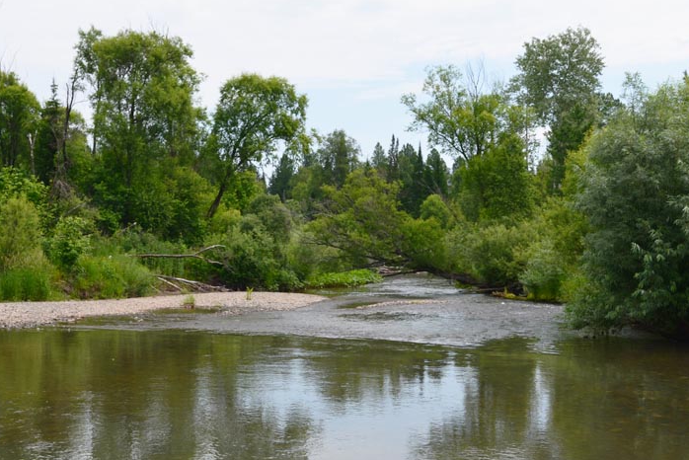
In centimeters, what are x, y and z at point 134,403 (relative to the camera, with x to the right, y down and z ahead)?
(-300, 248, 1007)

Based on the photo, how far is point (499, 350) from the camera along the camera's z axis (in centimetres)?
1605

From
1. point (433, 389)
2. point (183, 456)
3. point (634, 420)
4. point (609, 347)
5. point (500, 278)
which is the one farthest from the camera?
point (500, 278)

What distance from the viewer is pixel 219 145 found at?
158 ft

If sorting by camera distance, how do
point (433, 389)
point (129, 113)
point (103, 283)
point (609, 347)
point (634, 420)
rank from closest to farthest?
point (634, 420) → point (433, 389) → point (609, 347) → point (103, 283) → point (129, 113)

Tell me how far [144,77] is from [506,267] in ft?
82.9

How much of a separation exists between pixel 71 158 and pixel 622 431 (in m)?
43.5

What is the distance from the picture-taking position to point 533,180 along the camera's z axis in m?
47.2

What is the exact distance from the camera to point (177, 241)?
42.6 metres

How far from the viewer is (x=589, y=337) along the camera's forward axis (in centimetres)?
1867

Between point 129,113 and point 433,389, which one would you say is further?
point 129,113

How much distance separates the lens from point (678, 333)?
17.7 metres

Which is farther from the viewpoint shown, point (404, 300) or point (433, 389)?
point (404, 300)

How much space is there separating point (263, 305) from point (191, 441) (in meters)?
20.0

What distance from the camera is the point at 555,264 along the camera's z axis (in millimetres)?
25203

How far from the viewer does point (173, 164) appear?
45065mm

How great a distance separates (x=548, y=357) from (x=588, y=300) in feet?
11.8

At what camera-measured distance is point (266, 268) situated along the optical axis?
1537 inches

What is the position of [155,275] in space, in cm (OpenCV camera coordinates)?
(-905, 220, 3375)

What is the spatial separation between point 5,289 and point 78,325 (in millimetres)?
7253

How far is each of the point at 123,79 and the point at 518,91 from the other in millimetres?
33235

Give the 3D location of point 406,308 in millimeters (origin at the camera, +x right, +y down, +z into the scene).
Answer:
(2382, 3030, 27203)
